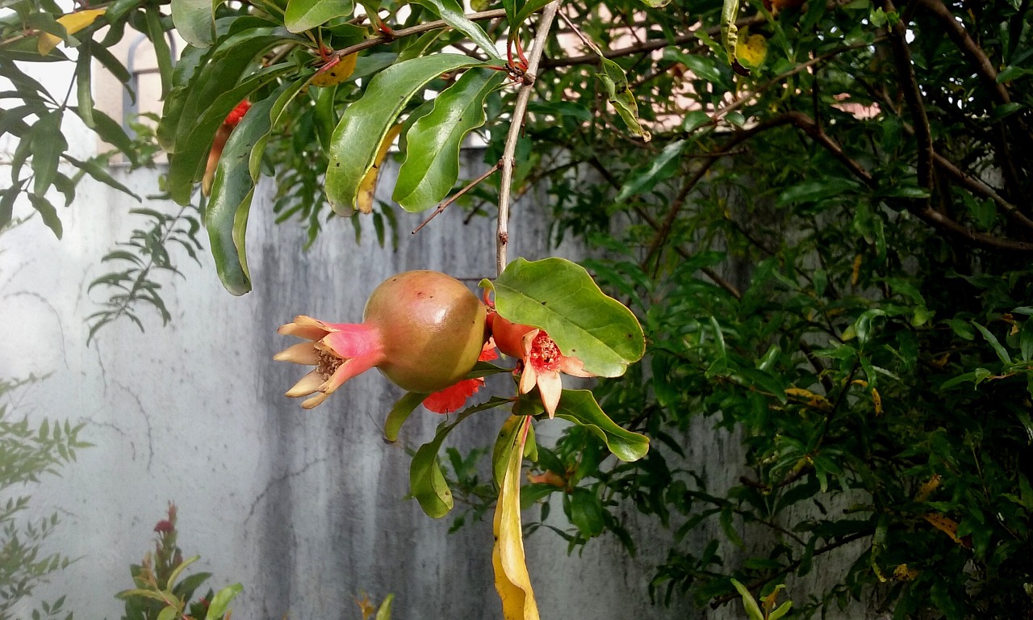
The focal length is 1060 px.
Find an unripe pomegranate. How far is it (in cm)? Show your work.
Location: (394, 337)
Opposite edges: (273, 358), (484, 314)
Size in the image = sqrt((484 - 273)**2 + (358 - 314)**2) = 216 px
Actual size ~ 6.0 cm
Distance = focal length * actual size / size in the image = 1060 * 6.0 / 216 = 29.4 cm
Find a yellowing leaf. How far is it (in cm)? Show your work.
Location: (375, 172)
Opposite edges: (360, 210), (399, 123)
Size in the image = sqrt((399 - 360)**2 + (210 - 123)**2) = 95 px
Actual size ~ 3.5 cm
Distance = focal length * actual size / size in the image = 1060 * 3.5 / 95 = 39.1 cm
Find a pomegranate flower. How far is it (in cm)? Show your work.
Location: (328, 354)
Opposite edges: (273, 358), (379, 338)
Size in the image = sqrt((379 - 273)**2 + (358 - 338)**2) = 108 px
Actual size ~ 3.0 cm
Distance = focal length * actual size / size in the image = 1060 * 3.0 / 108 = 29.4 cm
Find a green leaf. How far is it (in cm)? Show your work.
Location: (240, 187)
Opposite edges: (219, 278), (285, 84)
Size in the image = sqrt((285 - 219)**2 + (278 - 84)**2) = 205 px
Actual size ~ 6.5 cm
Distance = focal length * actual size / size in the image = 1060 * 6.5 / 205 = 33.6 cm
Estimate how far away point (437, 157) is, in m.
0.31
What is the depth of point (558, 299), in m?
0.28
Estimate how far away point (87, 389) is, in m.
0.60
